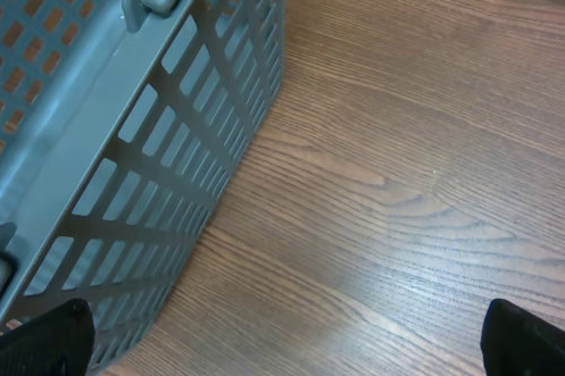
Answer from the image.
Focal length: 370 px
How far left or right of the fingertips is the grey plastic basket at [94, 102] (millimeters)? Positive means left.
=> 65
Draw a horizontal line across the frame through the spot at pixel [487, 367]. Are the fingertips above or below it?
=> above
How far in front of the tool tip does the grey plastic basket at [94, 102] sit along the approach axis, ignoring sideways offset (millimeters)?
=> 59
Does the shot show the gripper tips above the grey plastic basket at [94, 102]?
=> no
